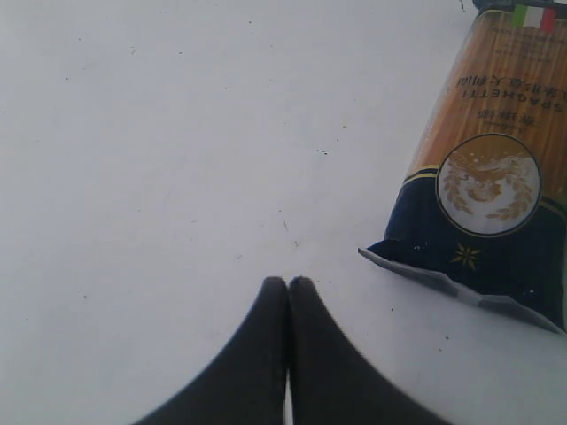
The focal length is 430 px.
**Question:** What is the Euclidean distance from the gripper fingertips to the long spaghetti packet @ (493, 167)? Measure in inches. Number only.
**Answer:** 7.1

